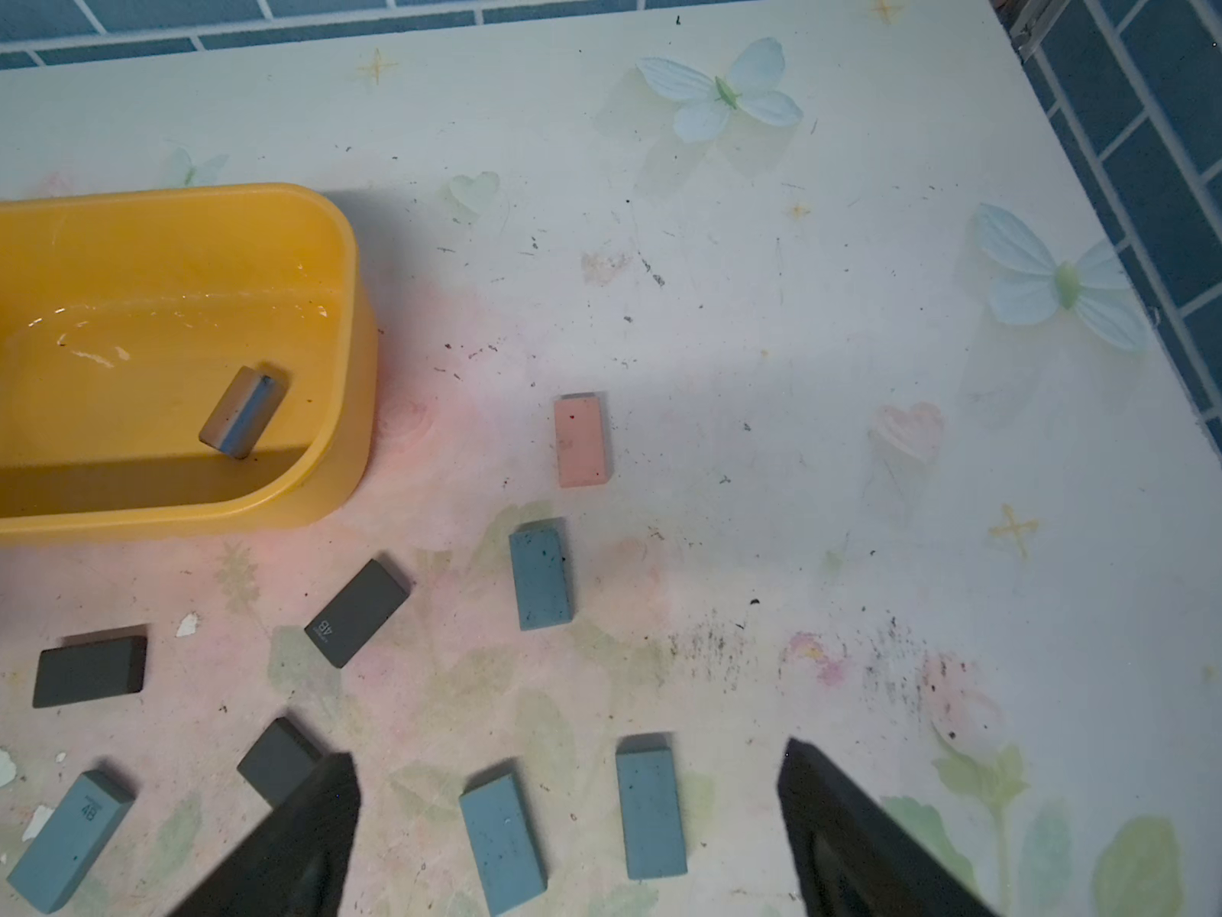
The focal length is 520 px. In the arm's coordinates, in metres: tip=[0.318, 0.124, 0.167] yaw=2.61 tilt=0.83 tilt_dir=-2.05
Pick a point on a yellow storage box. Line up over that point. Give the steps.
Yellow storage box: pixel (43, 338)
Spot straight below the gripper: (575, 716)
Offset right in the image ≈ -0.318 m
Offset up in the image ≈ 0.189 m
Image right, in the arm's axes = (cos(yaw), sin(yaw)) = (cos(2.61), sin(2.61)) = (-0.862, 0.507)
Image up, in the arm's axes = (-sin(yaw), cos(yaw)) = (-0.507, -0.862)
Move = offset right * image right + offset up * image up = -0.318 * (-0.862, 0.507) + 0.189 * (-0.507, -0.862) = (0.178, -0.324) m
Target = tip + move = (0.318, 0.124) + (0.178, -0.324) = (0.496, -0.200) m
Distance to move = sqrt(0.178^2 + (-0.324)^2) = 0.370 m
Lined up before the move (within 0.02 m)? 0.370 >= 0.02, so no
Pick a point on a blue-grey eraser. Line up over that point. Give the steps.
Blue-grey eraser: pixel (48, 873)
Spot straight below the gripper: (575, 716)
Offset right in the image ≈ -0.225 m
Offset up in the image ≈ -0.061 m
Image right, in the arm's axes = (cos(yaw), sin(yaw)) = (cos(2.61), sin(2.61)) = (-0.862, 0.507)
Image up, in the arm's axes = (-sin(yaw), cos(yaw)) = (-0.507, -0.862)
Move = offset right * image right + offset up * image up = -0.225 * (-0.862, 0.507) + (-0.061) * (-0.507, -0.862) = (0.225, -0.061) m
Target = tip + move = (0.318, 0.124) + (0.225, -0.061) = (0.543, 0.063) m
Distance to move = sqrt(0.225^2 + (-0.061)^2) = 0.233 m
Lined up before the move (within 0.02 m)? 0.233 >= 0.02, so no
